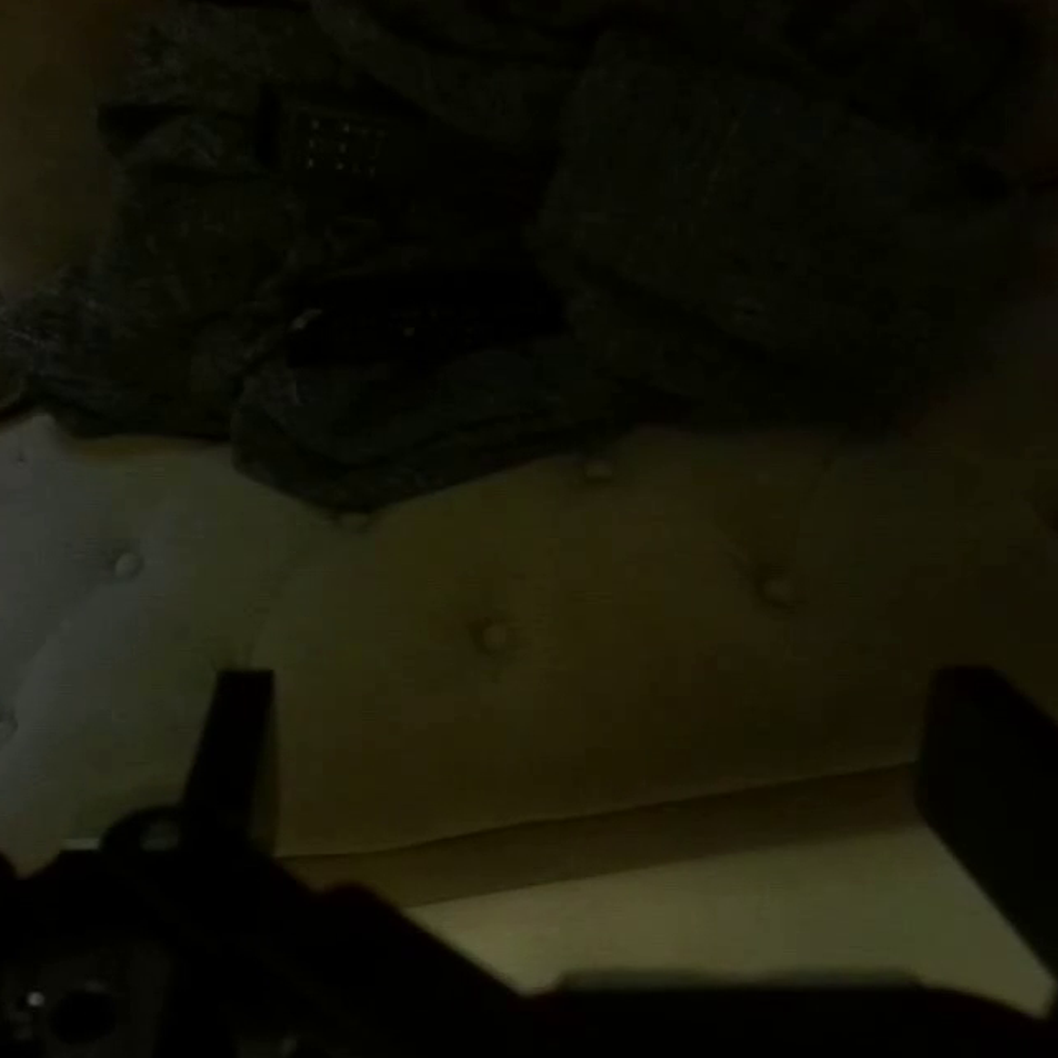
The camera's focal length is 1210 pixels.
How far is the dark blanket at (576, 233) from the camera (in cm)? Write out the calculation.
Real size ≈ 48.3 cm
Opposite edges: (111, 233), (1017, 233)
Size in the image = 1017 − 111 = 906 px
Distance = focal length × real size ÷ size in the image = 1210 × 48.3 ÷ 906 = 64.5 cm
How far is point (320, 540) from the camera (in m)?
0.77
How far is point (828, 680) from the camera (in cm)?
64.5
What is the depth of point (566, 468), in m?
0.75
